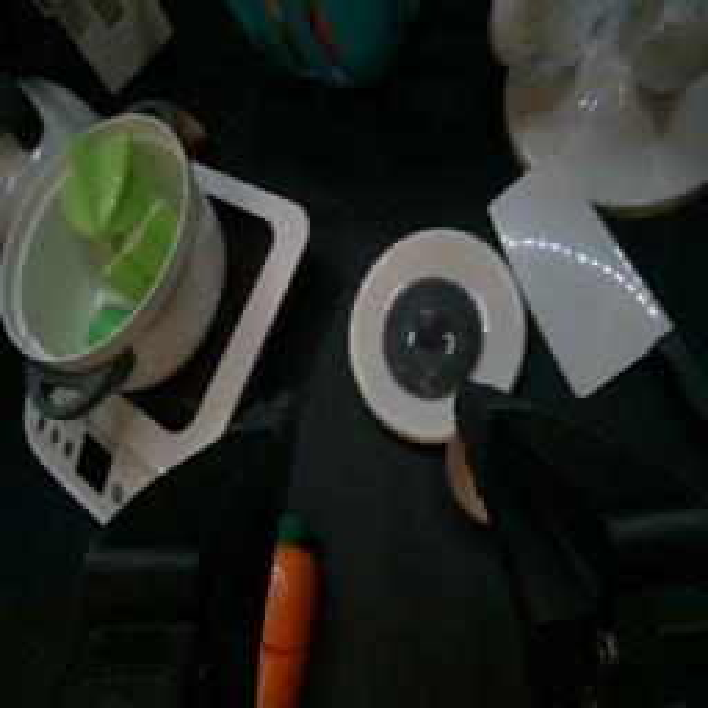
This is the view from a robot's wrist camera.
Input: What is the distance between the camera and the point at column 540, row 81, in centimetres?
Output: 26.0 cm
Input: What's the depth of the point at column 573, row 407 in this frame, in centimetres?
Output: 21.7 cm
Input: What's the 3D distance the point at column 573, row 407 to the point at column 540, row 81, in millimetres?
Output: 150 mm
